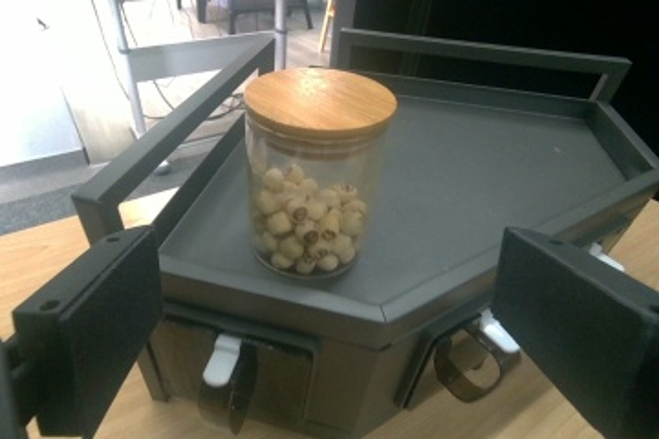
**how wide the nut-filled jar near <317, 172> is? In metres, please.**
0.055 metres

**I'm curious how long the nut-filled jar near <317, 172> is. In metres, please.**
0.093 metres

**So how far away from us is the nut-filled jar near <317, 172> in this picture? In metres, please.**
0.155 metres

